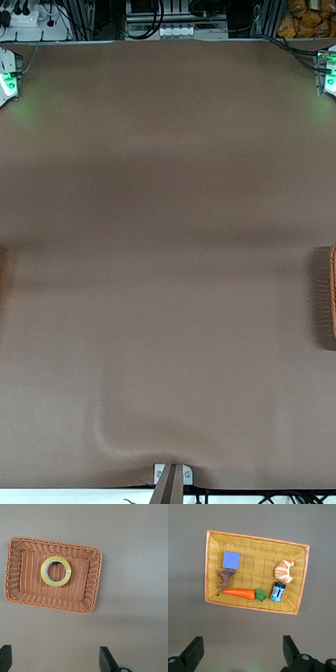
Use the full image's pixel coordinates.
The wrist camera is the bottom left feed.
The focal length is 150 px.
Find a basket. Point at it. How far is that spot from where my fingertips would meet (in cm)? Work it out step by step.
Where the fingertips would meet: at (55, 654), depth ≈ 16.4 cm
Basket: at (13, 573), depth ≈ 57.7 cm
Forward = object depth - fingertip depth = 57.7 - 16.4 = 41.3 cm
Right of the fingertips ≈ -18.9 cm
Down from the fingertips ≈ -15.6 cm
Distance = √(forward² + right² + down²) = √(41.3² + (-18.9)² + (-15.6)²) = 48.0 cm
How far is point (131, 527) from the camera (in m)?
0.576
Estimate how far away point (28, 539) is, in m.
0.537
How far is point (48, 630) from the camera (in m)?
0.641
